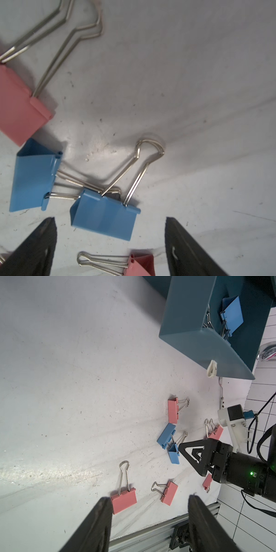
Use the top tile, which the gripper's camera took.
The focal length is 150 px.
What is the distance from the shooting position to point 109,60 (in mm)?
80

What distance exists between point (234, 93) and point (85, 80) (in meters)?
0.08

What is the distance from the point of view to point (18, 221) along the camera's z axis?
0.12 m

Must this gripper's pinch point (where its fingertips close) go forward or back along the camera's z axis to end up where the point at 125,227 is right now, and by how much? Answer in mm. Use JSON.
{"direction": "forward", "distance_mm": 28}

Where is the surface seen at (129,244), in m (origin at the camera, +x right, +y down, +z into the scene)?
(-0.010, 0.100, 0.155)

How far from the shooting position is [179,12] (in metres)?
0.08

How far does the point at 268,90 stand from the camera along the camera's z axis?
99mm

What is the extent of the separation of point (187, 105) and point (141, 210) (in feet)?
0.29

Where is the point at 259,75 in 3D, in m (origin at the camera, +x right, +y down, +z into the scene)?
(0.063, -0.031, 0.094)

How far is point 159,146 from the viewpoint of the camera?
0.11 m

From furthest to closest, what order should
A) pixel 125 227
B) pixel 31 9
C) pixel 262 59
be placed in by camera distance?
pixel 125 227 → pixel 262 59 → pixel 31 9

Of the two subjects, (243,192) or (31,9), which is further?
(243,192)

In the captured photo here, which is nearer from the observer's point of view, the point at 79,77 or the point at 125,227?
the point at 79,77

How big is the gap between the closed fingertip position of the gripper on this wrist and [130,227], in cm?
3.6

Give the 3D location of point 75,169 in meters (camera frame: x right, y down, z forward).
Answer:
(-0.046, 0.022, 0.108)

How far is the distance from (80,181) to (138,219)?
0.06m

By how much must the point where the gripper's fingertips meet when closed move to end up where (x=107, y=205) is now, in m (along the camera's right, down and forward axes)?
(-0.008, -0.003, 0.023)

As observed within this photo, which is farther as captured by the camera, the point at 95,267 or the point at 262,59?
the point at 95,267

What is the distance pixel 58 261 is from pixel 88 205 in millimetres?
108

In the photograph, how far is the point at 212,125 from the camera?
0.10 metres

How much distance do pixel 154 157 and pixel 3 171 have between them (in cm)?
11.3

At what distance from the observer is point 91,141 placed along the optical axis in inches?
3.90

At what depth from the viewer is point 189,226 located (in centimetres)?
14.8

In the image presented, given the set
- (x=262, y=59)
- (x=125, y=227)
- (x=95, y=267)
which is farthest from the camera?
(x=95, y=267)

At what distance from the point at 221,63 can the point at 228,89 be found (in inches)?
0.57

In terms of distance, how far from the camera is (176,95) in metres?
0.09

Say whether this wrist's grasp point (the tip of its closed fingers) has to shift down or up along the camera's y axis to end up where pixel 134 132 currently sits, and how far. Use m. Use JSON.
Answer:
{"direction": "up", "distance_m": 0.054}
